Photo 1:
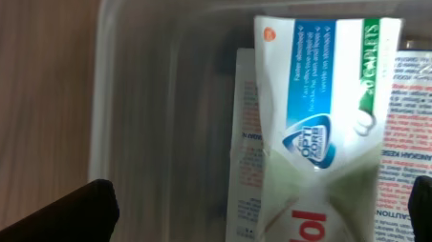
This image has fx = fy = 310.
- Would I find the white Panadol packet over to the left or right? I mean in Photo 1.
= right
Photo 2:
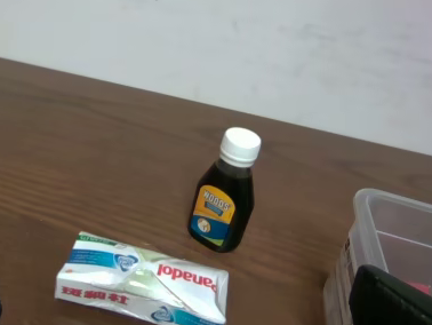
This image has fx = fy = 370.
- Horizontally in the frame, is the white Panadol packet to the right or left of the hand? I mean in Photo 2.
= left
